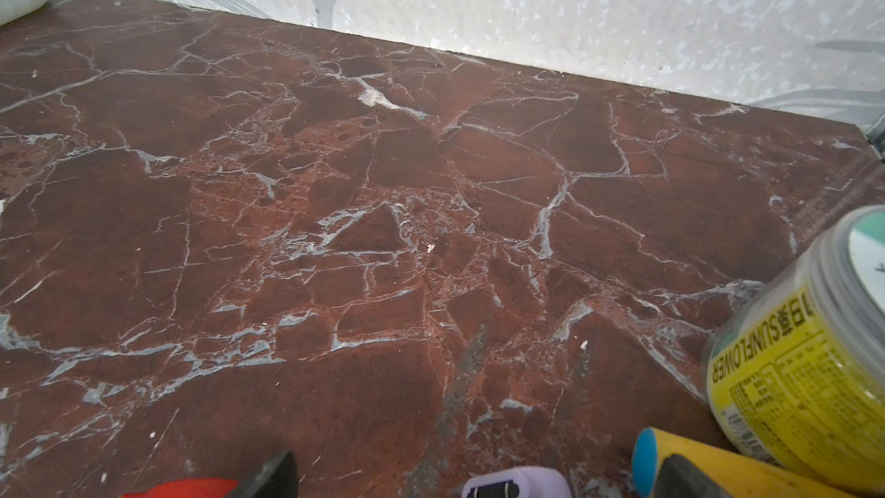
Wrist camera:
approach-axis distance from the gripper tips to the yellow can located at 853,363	30 millimetres.
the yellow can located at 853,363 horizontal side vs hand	Right.
